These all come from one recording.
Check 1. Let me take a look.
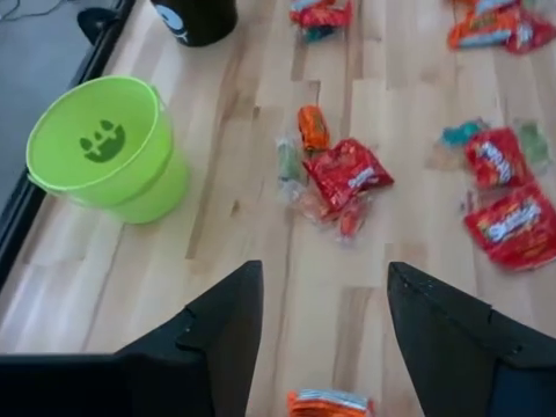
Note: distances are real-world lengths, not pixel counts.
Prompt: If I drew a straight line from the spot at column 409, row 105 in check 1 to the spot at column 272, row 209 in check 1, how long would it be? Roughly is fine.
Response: 22 cm

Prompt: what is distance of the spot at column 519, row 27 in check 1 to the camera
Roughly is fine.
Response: 47 cm

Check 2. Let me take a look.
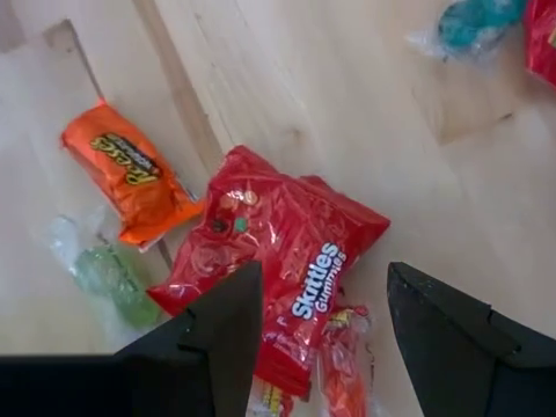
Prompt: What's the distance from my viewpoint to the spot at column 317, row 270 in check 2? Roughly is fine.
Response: 14 cm

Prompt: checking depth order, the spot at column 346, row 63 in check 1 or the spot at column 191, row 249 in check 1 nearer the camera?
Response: The spot at column 191, row 249 in check 1

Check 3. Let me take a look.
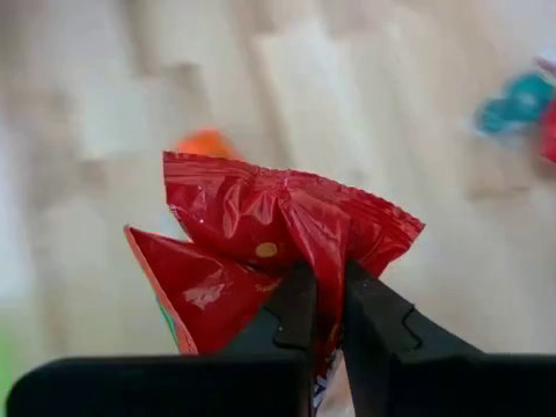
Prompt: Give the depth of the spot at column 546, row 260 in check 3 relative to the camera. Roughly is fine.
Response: 19 cm

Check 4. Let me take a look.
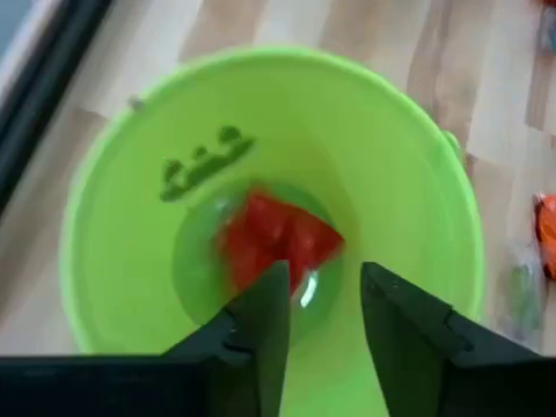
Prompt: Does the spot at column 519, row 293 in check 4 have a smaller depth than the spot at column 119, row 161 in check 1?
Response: Yes

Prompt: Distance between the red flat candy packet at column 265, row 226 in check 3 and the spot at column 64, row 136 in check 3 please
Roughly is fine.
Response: 21 cm

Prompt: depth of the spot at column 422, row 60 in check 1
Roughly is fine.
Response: 49 cm

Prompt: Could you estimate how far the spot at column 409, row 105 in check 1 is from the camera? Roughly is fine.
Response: 46 cm

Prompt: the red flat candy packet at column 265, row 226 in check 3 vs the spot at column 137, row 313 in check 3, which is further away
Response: The spot at column 137, row 313 in check 3

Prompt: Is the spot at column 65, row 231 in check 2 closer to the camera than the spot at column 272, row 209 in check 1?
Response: Yes

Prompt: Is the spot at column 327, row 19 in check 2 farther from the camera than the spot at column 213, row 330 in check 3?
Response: Yes

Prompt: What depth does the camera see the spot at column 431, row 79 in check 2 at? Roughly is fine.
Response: 16 cm

